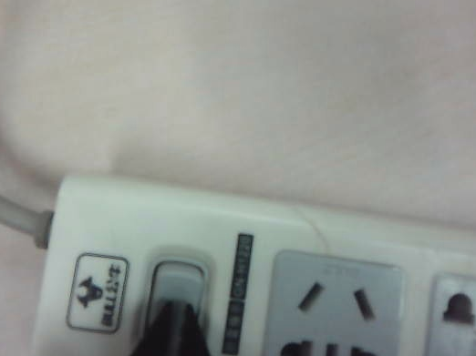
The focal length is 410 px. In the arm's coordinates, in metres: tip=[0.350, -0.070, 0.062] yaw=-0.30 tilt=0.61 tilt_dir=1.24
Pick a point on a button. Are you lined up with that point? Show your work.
Button: at (176, 292)
Spot straight below the gripper: (185, 279)
Gap right in the image: about 0.000 m
Gap up in the image: about 0.005 m (measured parallel to the ground, though from here the point appears below the landing spot)
Image right, in the arm's axes = (cos(yaw), sin(yaw)) = (cos(-0.30), sin(-0.30)) = (0.955, -0.296)
Image up, in the arm's axes = (-sin(yaw), cos(yaw)) = (0.296, 0.955)
Move = gap right * image right + gap up * image up = 0.000 * (0.955, -0.296) + 0.005 * (0.296, 0.955) = (0.001, 0.005) m
New position = tip + move = (0.350, -0.070) + (0.001, 0.005) = (0.351, -0.065) m
Distance to move = sqrt(0.001^2 + 0.005^2) = 0.005 m
Lined up (within 0.02 m)? 0.005 < 0.02, so yes
